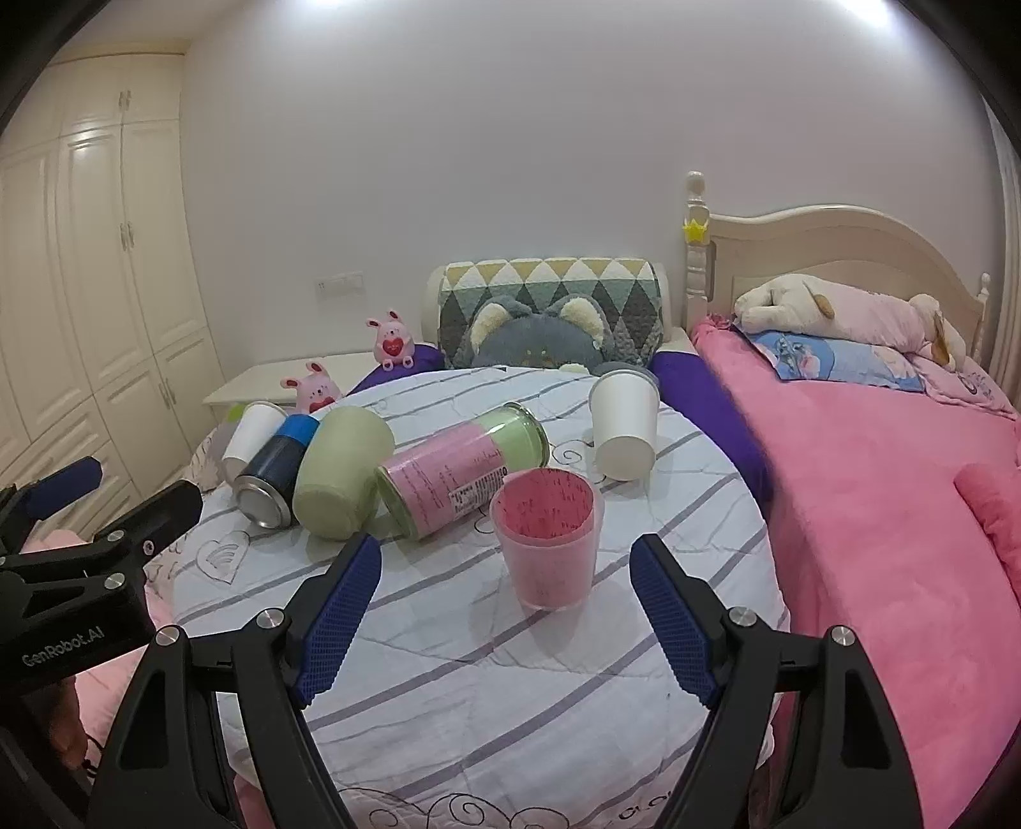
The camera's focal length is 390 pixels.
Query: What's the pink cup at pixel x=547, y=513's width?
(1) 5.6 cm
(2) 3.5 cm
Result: (1)
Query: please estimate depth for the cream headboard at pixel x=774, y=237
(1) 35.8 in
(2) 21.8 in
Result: (1)
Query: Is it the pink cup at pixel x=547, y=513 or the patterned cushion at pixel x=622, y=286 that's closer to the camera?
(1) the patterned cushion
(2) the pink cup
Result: (2)
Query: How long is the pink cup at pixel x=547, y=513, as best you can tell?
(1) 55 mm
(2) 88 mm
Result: (2)
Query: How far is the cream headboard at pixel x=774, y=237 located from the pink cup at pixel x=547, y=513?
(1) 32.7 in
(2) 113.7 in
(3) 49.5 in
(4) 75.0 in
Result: (3)
